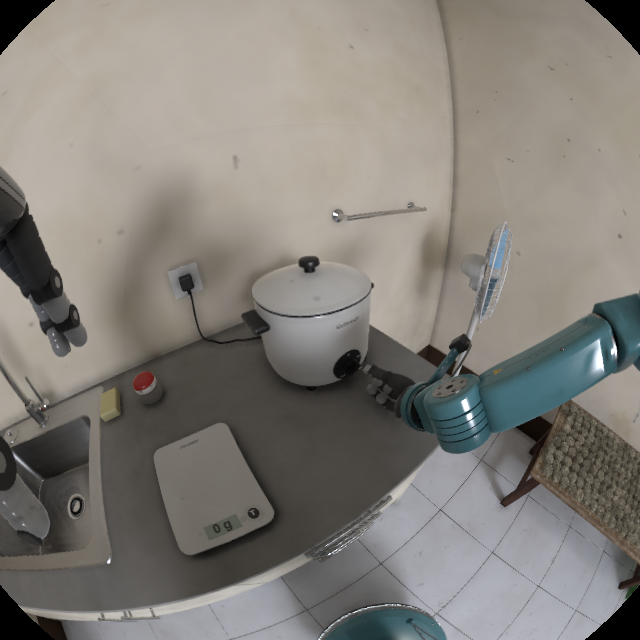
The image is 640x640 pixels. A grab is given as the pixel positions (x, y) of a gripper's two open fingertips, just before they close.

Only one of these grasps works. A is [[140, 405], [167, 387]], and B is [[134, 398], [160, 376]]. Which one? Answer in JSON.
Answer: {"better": "B", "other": "misses"}

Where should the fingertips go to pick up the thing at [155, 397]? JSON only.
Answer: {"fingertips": [[135, 397], [160, 378]]}

